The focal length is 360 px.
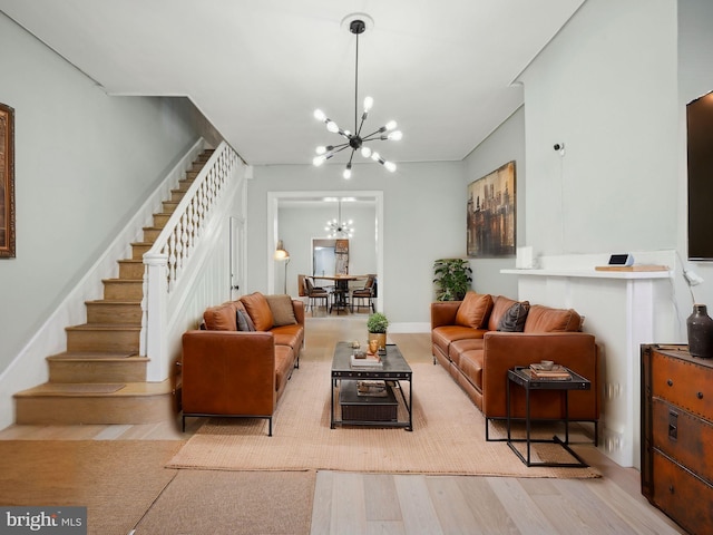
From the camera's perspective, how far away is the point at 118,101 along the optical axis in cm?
445

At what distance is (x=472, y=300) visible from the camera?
458cm

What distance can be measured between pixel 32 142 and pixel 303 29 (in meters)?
2.61

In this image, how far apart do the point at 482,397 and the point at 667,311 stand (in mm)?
1294

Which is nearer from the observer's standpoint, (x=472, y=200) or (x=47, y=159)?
(x=47, y=159)

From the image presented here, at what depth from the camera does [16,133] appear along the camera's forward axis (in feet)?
10.1

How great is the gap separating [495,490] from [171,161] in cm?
601

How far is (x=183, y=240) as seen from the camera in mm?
3934

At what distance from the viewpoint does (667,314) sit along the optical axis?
2195 millimetres

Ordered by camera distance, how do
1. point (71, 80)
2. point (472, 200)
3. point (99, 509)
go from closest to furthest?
point (99, 509) < point (71, 80) < point (472, 200)

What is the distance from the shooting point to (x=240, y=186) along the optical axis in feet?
21.7

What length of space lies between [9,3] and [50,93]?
29.8 inches

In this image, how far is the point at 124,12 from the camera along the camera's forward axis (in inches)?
114

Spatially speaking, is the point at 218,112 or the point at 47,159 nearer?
the point at 47,159

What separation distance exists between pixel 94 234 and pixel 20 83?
5.06 feet

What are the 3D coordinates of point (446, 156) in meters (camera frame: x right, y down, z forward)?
(1.66, -2.06, 6.70)

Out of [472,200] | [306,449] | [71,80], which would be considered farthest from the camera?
[472,200]

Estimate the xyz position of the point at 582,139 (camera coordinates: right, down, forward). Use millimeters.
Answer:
(1822, -1030, 2918)

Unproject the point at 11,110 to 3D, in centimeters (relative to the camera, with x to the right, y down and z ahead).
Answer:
(-286, -130, 299)

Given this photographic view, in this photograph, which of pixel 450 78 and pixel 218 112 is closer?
pixel 450 78

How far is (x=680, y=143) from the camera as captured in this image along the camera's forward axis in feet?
6.75

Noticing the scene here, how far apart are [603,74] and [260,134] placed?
14.4 feet

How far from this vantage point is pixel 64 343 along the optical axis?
11.5ft
